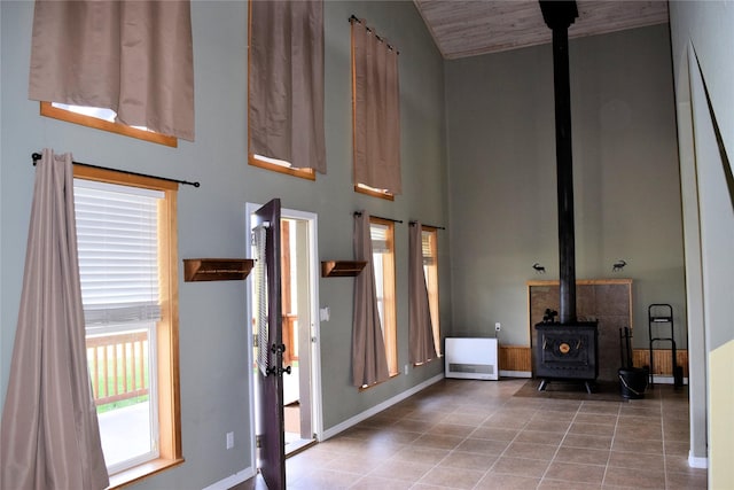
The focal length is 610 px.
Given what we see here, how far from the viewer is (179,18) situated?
412cm

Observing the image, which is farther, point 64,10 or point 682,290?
point 682,290

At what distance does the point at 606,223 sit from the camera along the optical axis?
28.8 feet

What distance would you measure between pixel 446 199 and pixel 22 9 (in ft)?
23.2

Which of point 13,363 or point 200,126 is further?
point 200,126

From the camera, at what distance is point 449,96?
9727 millimetres

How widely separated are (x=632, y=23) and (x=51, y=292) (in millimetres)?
8357

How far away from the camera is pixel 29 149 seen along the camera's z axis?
3256 millimetres

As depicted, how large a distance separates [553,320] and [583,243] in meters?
1.25

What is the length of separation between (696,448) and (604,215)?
4519 mm

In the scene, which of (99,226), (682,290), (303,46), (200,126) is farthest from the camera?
(682,290)

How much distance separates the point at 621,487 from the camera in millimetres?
4492

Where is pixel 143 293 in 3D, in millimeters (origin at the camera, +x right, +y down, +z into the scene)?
(-1465, 316, 4012)

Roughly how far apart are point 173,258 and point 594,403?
5.40 metres

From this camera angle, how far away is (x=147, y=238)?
405cm

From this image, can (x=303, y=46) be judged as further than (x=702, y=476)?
Yes

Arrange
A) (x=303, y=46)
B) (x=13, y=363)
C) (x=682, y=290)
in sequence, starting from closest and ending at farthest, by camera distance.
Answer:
(x=13, y=363) → (x=303, y=46) → (x=682, y=290)

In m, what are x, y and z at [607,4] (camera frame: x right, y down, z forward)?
(3.22, -3.23, 8.19)

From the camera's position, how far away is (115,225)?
3.80m

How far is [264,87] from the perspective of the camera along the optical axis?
16.8 feet

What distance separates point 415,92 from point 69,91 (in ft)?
18.8

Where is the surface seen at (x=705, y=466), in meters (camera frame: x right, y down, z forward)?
(2.67, 1.74, 4.81)

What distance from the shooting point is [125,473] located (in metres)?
3.79
